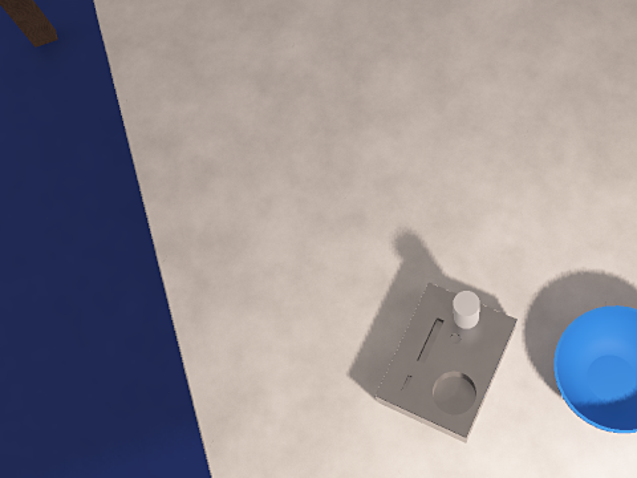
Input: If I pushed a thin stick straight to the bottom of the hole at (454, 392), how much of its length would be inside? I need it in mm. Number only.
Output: 26
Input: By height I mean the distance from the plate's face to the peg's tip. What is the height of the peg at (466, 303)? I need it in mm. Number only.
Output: 49
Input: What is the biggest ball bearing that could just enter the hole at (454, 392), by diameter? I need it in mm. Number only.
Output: 45
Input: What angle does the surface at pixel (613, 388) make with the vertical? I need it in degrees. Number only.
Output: 90
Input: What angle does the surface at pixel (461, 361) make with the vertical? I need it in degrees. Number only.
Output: 90
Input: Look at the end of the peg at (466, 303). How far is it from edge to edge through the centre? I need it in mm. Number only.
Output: 27
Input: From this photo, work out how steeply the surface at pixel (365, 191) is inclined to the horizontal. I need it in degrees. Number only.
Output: 0
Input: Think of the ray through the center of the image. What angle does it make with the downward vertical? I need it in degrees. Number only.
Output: 23
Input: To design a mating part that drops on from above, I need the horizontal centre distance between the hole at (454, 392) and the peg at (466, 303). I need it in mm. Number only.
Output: 83
